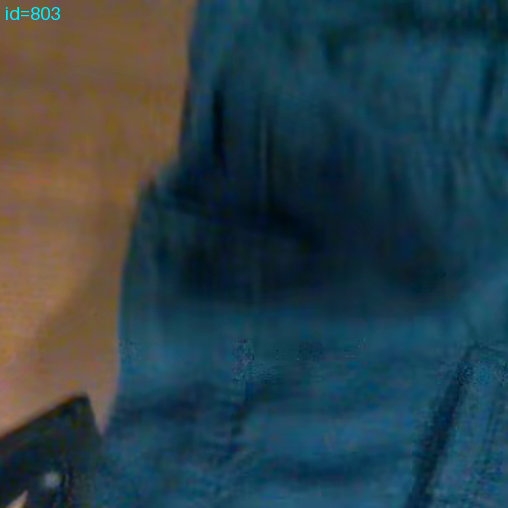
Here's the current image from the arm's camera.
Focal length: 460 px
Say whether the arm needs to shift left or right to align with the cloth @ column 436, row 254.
Right
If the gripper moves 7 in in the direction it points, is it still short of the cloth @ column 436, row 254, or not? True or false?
False
